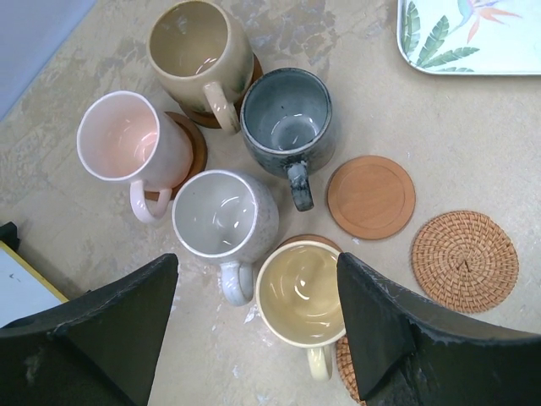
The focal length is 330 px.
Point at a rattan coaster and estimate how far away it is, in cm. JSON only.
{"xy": [465, 261], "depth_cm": 32.3}
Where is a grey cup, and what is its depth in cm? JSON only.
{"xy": [286, 112], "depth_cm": 36.0}
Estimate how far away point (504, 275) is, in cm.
31.6
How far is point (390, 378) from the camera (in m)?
0.084
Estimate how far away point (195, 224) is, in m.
0.319
